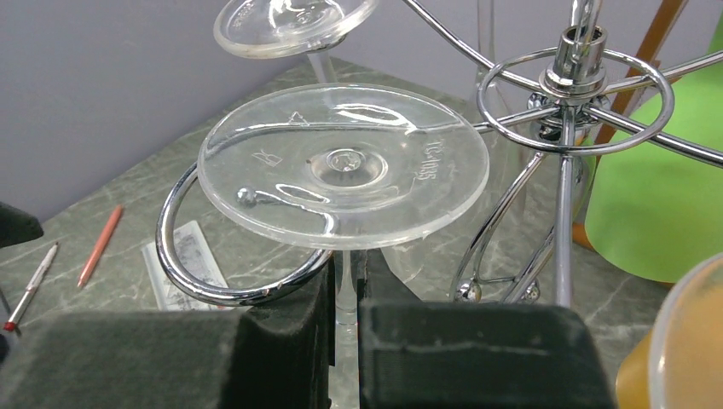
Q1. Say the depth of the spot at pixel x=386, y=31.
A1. Around 70.2 centimeters

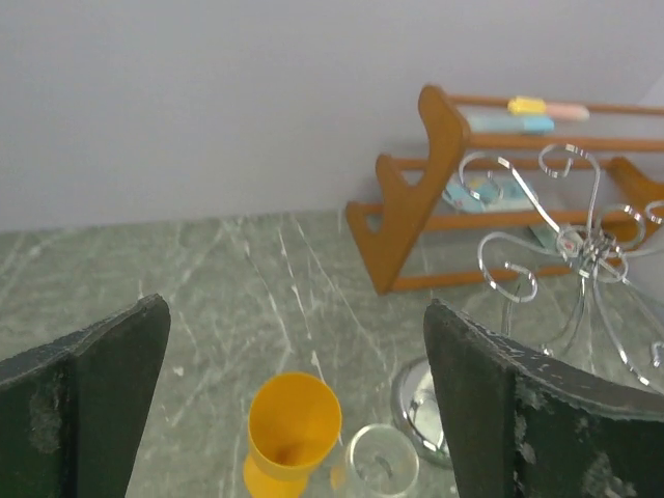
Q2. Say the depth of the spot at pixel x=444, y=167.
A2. Around 52.3 centimeters

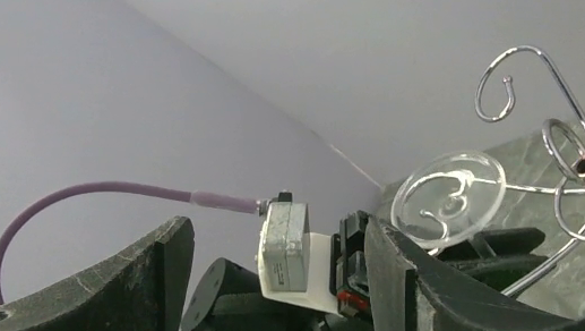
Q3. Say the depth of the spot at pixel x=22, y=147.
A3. Around 73.2 centimeters

